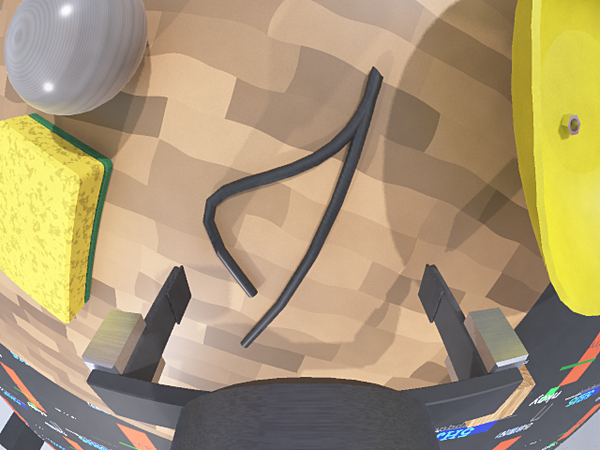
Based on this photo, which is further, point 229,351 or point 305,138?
point 229,351

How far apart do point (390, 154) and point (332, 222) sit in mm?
37

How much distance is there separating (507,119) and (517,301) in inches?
4.40

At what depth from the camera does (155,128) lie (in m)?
0.111

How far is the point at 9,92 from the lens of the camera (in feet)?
0.325

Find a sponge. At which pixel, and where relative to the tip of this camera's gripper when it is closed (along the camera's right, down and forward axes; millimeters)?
[50,212], offset (-116, -31, -25)

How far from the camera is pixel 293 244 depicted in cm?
13.2

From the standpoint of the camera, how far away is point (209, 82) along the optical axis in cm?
10.3

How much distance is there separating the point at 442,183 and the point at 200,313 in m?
0.140

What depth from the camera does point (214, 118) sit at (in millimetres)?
110

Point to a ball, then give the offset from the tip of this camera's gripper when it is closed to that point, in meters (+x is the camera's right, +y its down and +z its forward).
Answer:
(74,52), offset (-0.066, -0.074, -0.069)

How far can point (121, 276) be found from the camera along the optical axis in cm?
14.6

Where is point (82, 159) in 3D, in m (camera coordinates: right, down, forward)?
(-0.096, -0.029, 0.103)

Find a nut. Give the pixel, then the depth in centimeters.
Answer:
[573,126], 9.4 centimeters

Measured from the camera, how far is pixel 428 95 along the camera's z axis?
4.01 inches

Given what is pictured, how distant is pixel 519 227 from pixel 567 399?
0.346 m

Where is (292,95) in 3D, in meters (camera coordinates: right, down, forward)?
(-0.003, -0.050, 0.105)

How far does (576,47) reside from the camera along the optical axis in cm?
7.8

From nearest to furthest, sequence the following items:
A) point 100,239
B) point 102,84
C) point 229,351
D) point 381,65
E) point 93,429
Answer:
point 102,84 < point 381,65 < point 100,239 < point 229,351 < point 93,429

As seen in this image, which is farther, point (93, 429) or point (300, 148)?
point (93, 429)
